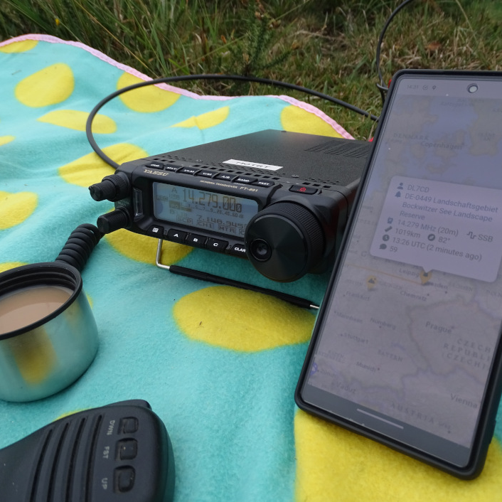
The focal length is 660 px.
Seen from the camera, the radio lcd display lies at a depth of 375 mm.
Between point [156, 261] and point [326, 419], the one more in the foreground is point [326, 419].
From where the picture was taken, the smartphone is about 296 mm away.
In this image, the depth of the metal cup is roughly 302 mm.
